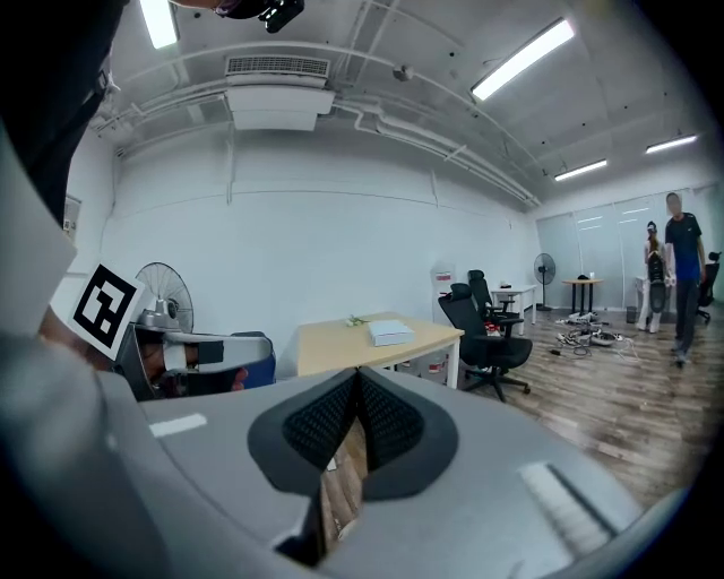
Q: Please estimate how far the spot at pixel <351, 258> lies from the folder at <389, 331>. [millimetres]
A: 1010 millimetres.
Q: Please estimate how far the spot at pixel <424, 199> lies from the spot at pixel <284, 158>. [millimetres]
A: 1864 millimetres.
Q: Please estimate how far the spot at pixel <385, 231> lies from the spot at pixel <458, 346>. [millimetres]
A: 1436 millimetres.
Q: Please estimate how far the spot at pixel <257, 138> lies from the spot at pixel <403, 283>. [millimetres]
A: 2487 millimetres.
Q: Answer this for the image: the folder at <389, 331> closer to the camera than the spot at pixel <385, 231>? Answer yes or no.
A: Yes.
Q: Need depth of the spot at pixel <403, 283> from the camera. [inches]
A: 78.0 inches.
